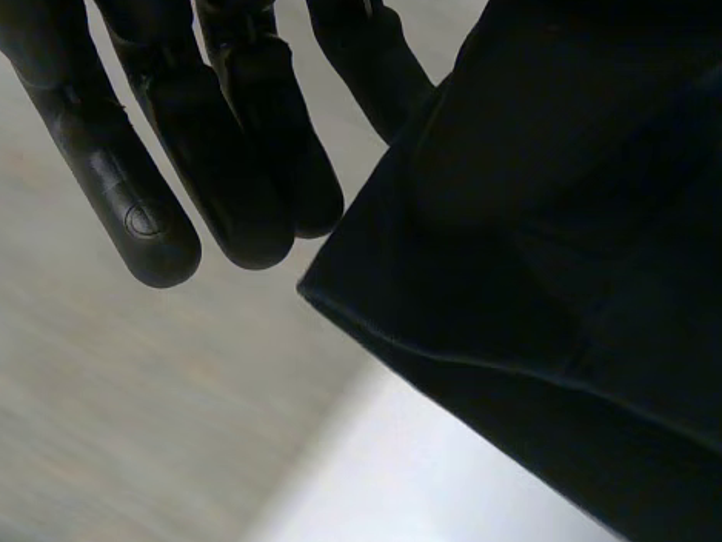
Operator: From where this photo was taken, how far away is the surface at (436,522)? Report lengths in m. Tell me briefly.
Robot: Its depth is about 0.413 meters.
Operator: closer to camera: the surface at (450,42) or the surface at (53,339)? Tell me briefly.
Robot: The surface at (53,339) is closer to the camera.
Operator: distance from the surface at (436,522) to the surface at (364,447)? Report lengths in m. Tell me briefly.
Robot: About 0.178 meters apart.
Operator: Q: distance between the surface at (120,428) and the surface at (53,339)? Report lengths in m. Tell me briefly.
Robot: My estimate is 0.109 meters.
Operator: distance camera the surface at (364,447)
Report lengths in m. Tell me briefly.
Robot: Approximately 0.584 meters.
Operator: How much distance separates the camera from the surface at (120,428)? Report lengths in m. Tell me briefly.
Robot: Its depth is about 0.580 meters.
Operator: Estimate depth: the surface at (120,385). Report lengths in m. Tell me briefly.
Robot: The camera is 0.578 meters from the surface at (120,385).
